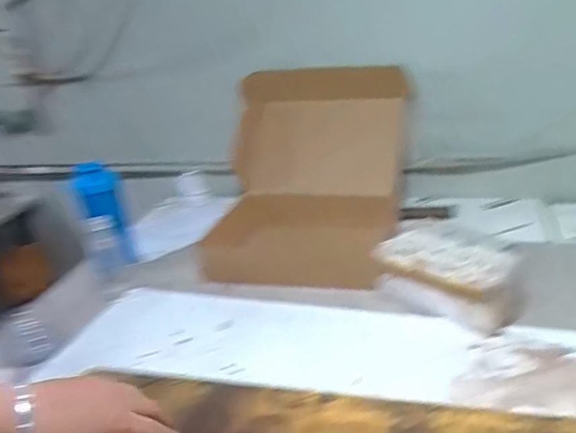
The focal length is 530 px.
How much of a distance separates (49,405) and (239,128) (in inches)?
42.84

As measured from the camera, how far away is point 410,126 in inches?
52.05

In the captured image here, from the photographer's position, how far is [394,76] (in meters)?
1.27

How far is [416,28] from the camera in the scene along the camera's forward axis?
5.101 feet

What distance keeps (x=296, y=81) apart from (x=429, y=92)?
32.9 centimetres

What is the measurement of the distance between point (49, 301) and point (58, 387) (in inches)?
27.32

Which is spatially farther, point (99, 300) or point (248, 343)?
point (99, 300)

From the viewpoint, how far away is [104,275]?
1096 millimetres

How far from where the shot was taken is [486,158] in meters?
1.31

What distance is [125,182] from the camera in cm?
176.3

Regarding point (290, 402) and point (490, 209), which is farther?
point (490, 209)

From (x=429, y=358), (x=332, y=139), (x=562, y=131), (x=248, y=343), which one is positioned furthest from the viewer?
(x=332, y=139)

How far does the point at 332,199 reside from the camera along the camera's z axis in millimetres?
1292

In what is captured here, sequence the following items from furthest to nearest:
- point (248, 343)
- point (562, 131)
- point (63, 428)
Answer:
point (562, 131)
point (248, 343)
point (63, 428)

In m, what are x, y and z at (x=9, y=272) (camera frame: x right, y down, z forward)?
(-0.922, 0.190, 1.890)

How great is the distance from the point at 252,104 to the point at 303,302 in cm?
62.8

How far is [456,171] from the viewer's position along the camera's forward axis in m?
1.33

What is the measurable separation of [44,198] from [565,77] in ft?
5.58

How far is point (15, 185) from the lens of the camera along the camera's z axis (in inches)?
78.03

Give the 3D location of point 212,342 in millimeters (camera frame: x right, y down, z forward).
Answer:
(-125, 213, 911)

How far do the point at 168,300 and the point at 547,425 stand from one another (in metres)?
0.75

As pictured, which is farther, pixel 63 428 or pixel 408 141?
pixel 408 141

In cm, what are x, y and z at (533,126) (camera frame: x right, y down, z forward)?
(60.5, -22.1, 125.6)
